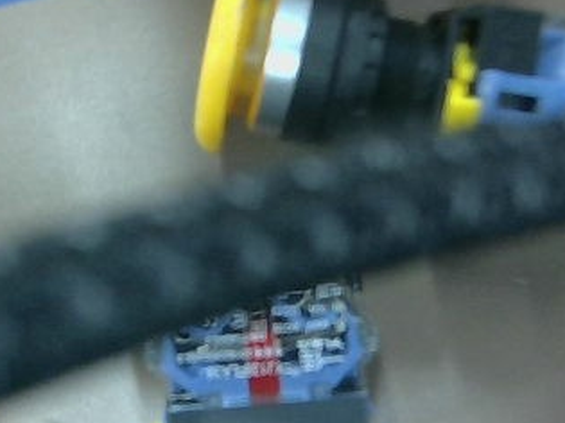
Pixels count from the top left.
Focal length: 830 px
* **camera range to point [223, 266]:** 13.2cm.
* **extra camera distance point [386, 22] compared to point [117, 318]:** 2.3cm.
* **point [86, 219] camera range:** 17.9cm.
* **point [140, 413] distance to camera:** 18.7cm.
